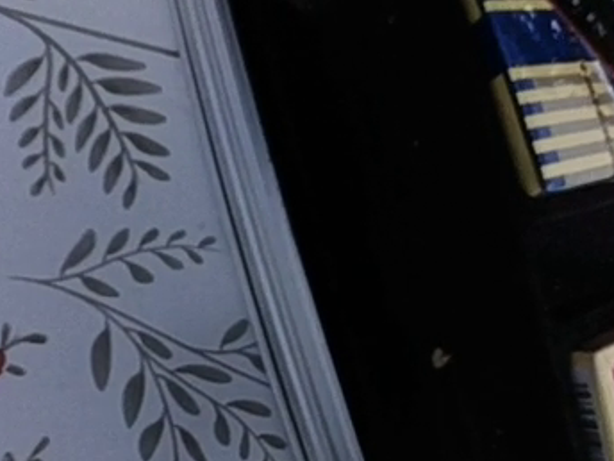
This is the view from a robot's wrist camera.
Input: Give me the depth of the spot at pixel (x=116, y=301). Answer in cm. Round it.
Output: 11 centimeters
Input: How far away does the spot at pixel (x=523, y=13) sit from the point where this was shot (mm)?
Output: 115 millimeters
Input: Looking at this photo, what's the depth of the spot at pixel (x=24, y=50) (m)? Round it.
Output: 0.11 meters
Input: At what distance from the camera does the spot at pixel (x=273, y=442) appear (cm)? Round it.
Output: 11 centimeters
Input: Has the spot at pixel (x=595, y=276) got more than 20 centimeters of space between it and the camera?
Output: No
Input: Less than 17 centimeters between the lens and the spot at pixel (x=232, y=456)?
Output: Yes
